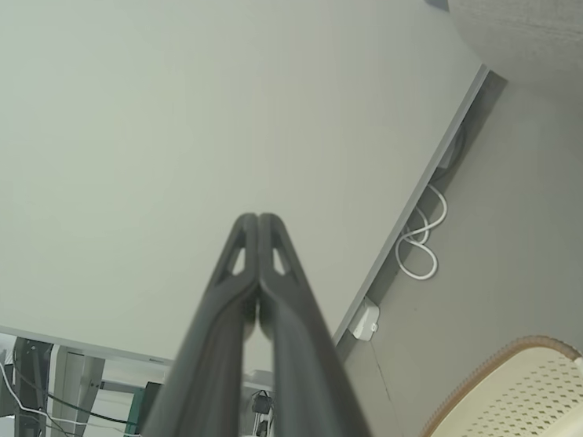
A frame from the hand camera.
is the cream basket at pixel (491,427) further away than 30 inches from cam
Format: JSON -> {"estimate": false}
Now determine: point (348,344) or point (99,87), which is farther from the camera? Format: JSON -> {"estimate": "point (348,344)"}
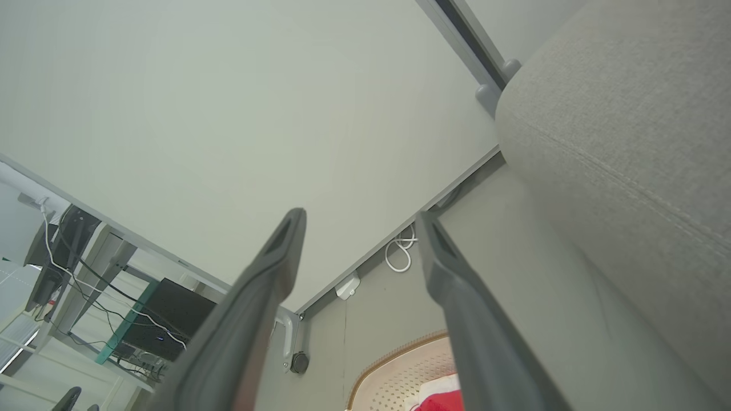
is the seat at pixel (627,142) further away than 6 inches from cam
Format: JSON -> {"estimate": true}
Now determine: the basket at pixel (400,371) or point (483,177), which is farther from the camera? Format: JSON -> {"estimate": "point (483,177)"}
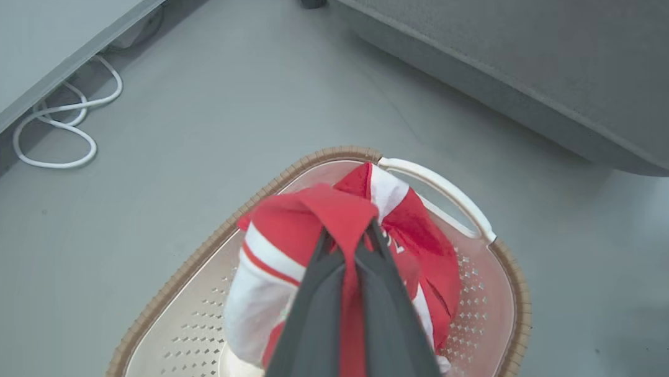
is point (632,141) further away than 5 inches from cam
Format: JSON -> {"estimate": true}
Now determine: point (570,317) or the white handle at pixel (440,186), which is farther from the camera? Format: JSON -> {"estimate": "point (570,317)"}
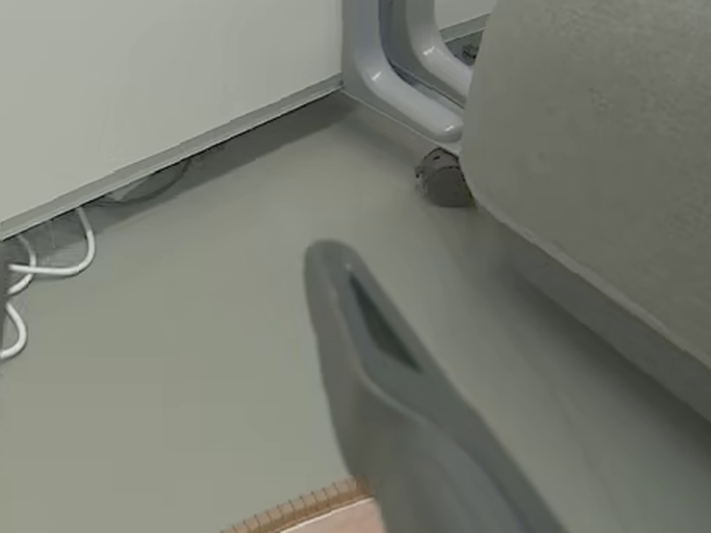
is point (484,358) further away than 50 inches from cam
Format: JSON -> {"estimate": false}
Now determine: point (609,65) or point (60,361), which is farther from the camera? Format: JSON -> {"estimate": "point (60,361)"}
